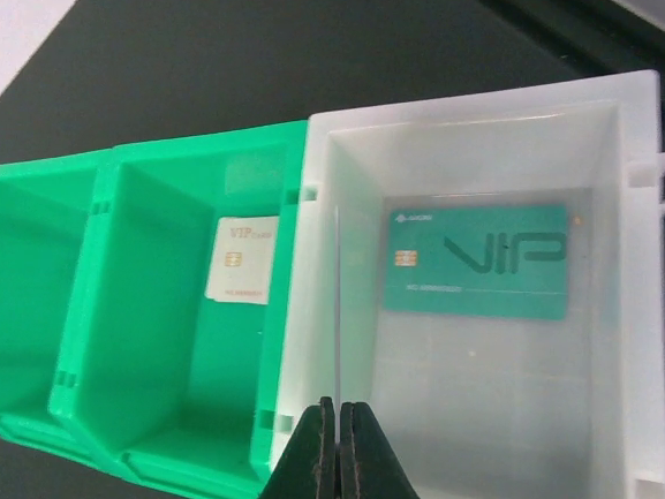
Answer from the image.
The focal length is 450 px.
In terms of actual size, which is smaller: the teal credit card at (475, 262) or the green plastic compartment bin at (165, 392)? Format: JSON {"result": "teal credit card"}
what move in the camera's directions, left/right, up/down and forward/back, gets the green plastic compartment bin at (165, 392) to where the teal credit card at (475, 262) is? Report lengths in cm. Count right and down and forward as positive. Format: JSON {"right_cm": 16.8, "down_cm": -7.6, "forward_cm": -4.5}
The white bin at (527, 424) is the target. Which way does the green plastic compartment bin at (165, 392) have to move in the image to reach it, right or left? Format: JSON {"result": "right"}
